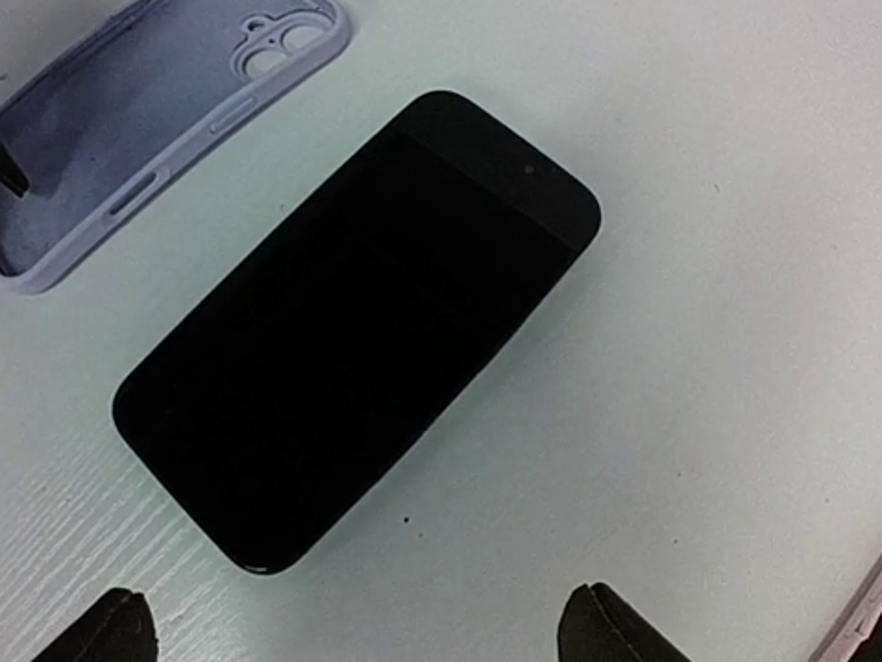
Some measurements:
(1) Is it false that the phone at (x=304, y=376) sits left of the photo's centre?
Solution: no
(2) For the case at (x=183, y=65) to be kept by the crop, which half of the frame should be trimmed off, left or right?
Solution: right
